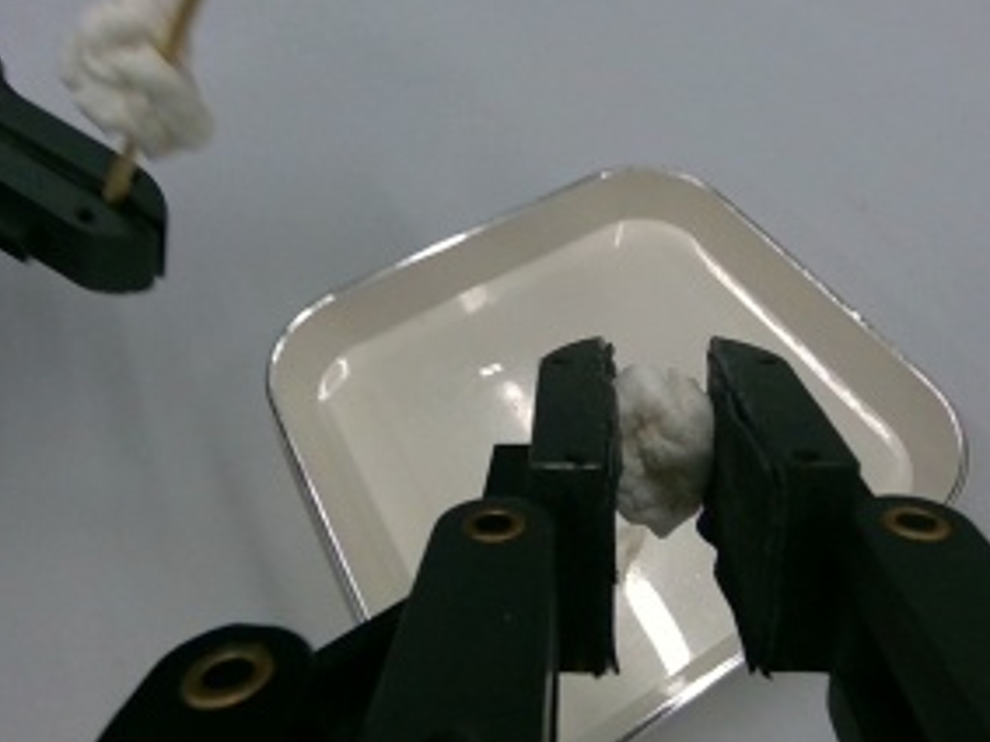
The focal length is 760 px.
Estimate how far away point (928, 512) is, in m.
0.072
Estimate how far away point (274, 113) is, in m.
0.321
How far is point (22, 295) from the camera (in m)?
0.262
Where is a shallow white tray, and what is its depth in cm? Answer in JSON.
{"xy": [631, 260], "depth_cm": 25.3}
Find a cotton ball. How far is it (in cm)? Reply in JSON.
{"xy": [666, 414], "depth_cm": 9.3}
